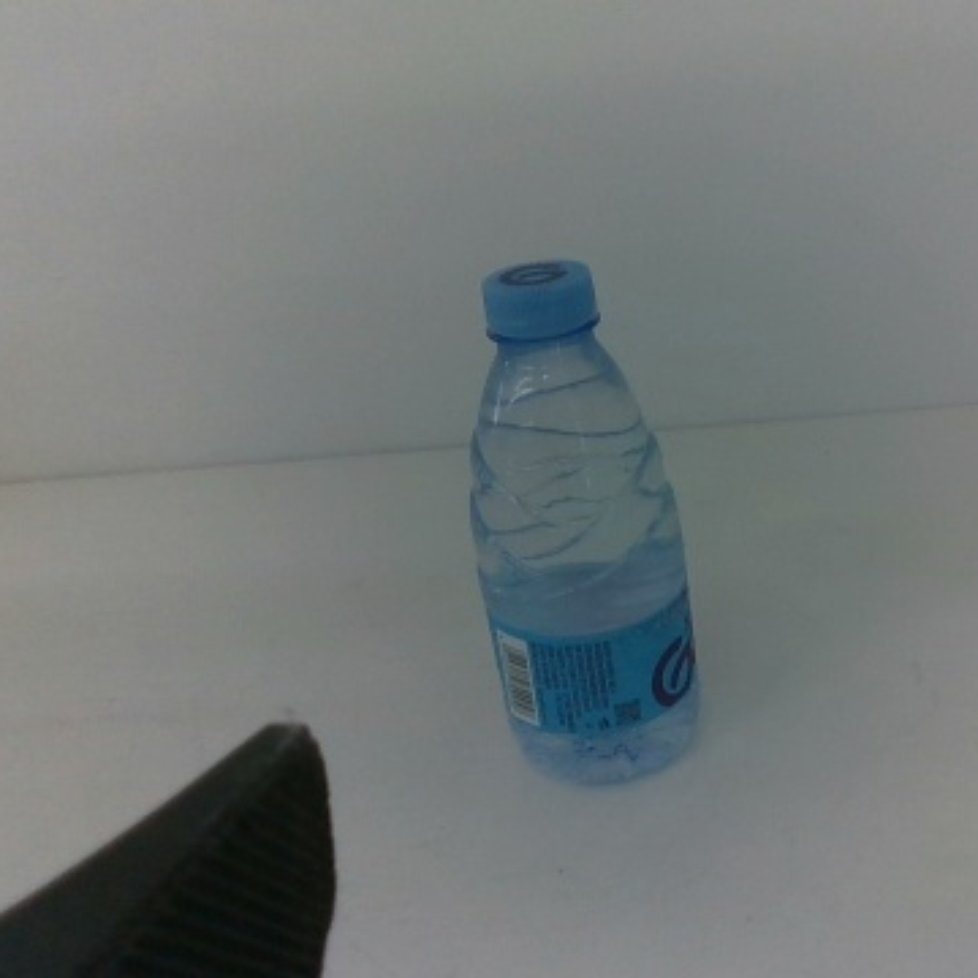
To reach the bottle, the hand has to go left.
Along the tool axis, the bottle sits beyond the tool tip by 22.7 cm.
